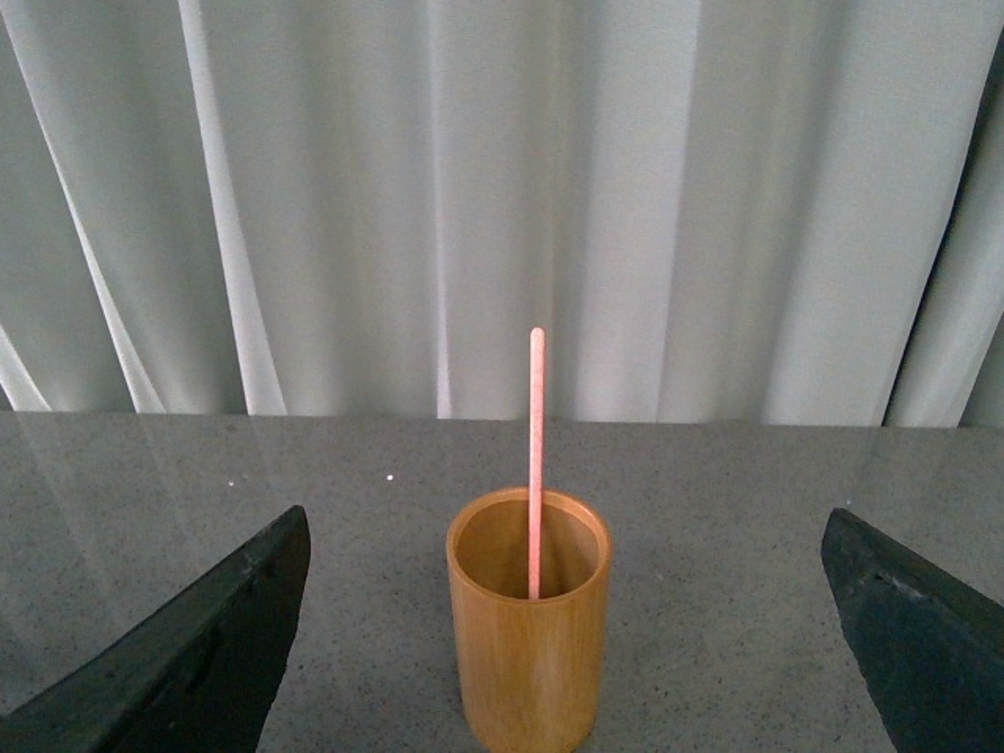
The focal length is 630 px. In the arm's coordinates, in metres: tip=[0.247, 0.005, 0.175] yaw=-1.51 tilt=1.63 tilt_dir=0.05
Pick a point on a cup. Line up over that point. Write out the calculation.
Cup: at (527, 654)
Going straight down, the gripper lands: below the image
Error right in the image ≈ -0.001 m
Error up in the image ≈ 0.127 m
Image right, in the arm's axes = (cos(yaw), sin(yaw)) = (cos(-1.51), sin(-1.51)) = (0.061, -0.998)
Image up, in the arm's axes = (-sin(yaw), cos(yaw)) = (0.998, 0.061)
Move = error right · image right + error up · image up = -0.001 · (0.061, -0.998) + 0.127 · (0.998, 0.061) = (0.127, 0.009) m
Target = tip + move = (0.247, 0.005) + (0.127, 0.009) = (0.374, 0.014) m
Length of the move = √(0.127² + 0.009²) = 0.127 m
Lined up before moving (within 0.02 m)? 0.127 ≥ 0.02, so no
